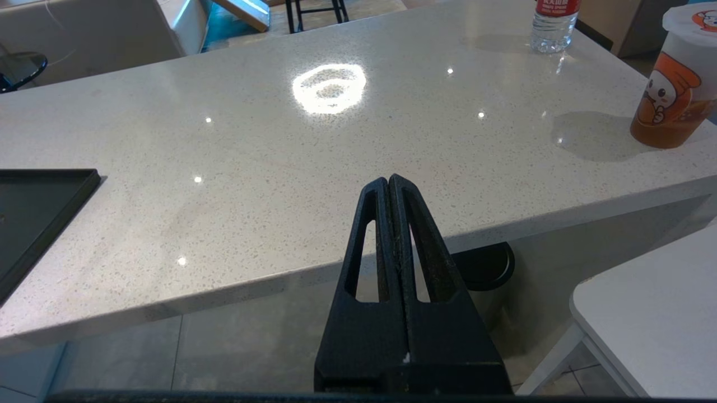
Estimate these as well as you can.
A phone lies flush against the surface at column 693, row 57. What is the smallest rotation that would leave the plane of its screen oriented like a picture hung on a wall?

About 1 deg

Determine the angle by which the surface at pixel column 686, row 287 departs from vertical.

About 88 deg

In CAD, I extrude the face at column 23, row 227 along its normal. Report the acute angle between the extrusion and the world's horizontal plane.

About 90 deg

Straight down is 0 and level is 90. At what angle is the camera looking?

About 41 deg

